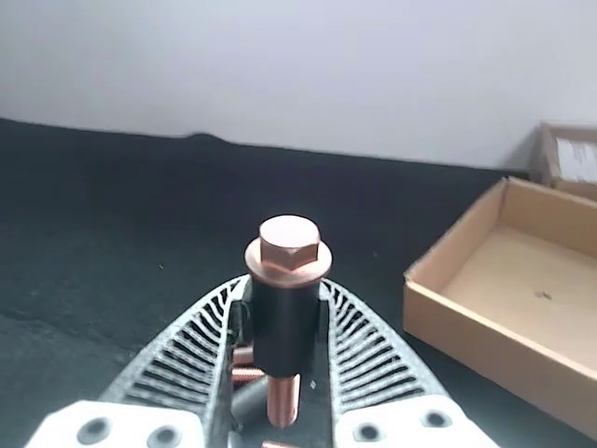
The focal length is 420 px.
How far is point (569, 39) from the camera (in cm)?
35.9
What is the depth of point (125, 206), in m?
0.422
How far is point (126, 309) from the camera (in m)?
0.306
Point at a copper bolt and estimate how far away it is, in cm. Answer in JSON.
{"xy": [283, 391], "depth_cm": 13.8}
